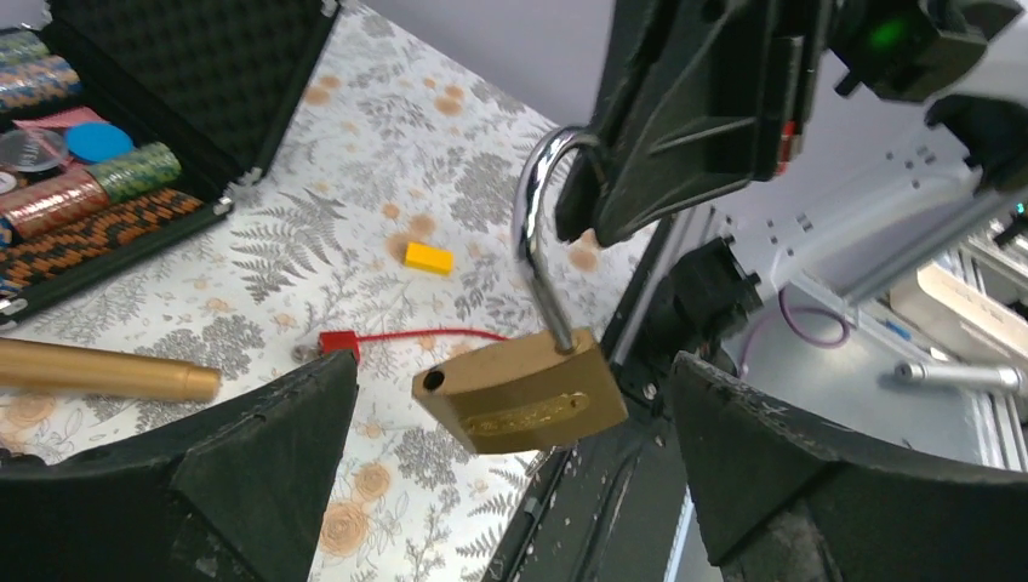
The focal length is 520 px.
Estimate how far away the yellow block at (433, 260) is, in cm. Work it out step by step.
Actual size ≈ 5.0 cm
Edge pixels: (406, 253), (452, 265)
Apparent size = √((452 − 406)² + (265 − 253)²) = 48 px
Distance = focal length × actual size / apparent size = 520 × 5.0 / 48 = 54.2 cm
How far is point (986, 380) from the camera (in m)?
0.753
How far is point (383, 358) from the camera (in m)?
0.488
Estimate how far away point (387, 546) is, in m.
0.399
